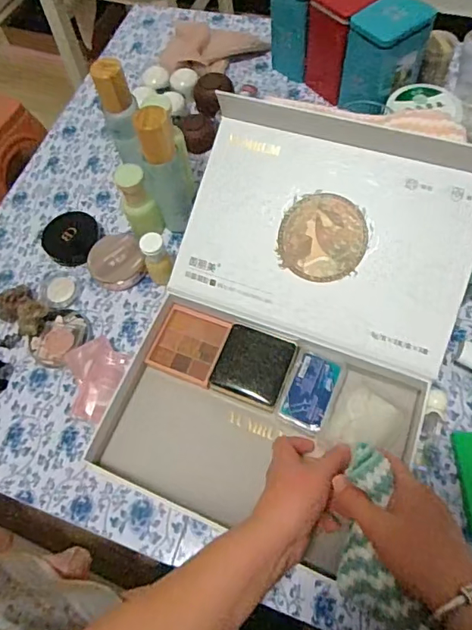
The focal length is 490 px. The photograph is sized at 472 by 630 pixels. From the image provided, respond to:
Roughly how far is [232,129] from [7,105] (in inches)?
36.76

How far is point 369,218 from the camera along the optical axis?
1.588ft

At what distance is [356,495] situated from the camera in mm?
379

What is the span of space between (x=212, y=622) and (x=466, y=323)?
0.386 meters

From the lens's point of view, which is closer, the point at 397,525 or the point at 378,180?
the point at 397,525

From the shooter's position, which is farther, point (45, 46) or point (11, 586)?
point (45, 46)

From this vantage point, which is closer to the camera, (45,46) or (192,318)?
(192,318)

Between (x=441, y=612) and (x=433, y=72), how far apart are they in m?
0.638

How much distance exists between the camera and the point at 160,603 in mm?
332

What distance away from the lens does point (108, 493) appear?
0.491m

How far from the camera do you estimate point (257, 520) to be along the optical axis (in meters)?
0.381

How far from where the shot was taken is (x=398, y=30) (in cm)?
54.3

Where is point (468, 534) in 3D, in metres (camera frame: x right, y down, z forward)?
(0.207, 0.194, 0.461)

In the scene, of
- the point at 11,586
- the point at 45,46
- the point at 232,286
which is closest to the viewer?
the point at 232,286

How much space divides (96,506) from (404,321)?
0.348m

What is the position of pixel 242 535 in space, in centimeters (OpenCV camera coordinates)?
(0.4, 16.1, 37.4)

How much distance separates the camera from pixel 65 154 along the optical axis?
2.249 ft

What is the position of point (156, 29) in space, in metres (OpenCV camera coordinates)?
(-0.136, -0.488, 0.791)

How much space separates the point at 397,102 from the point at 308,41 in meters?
0.149

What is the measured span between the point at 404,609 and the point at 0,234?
0.592 metres

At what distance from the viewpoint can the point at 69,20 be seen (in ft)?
4.306

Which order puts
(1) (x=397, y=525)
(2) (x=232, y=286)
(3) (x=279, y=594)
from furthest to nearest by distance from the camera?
(2) (x=232, y=286)
(3) (x=279, y=594)
(1) (x=397, y=525)

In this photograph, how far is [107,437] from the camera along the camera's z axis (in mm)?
495
